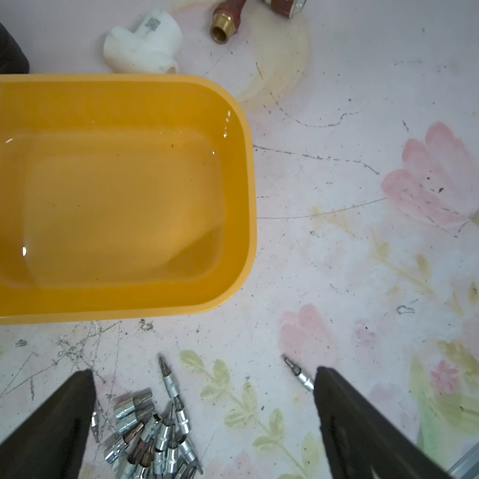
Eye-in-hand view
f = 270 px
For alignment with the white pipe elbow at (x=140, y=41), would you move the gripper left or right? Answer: left
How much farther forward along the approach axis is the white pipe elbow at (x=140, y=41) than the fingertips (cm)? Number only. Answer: 21.5
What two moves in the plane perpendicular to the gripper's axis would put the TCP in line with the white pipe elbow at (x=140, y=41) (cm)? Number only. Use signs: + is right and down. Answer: (-5.5, -12.2)
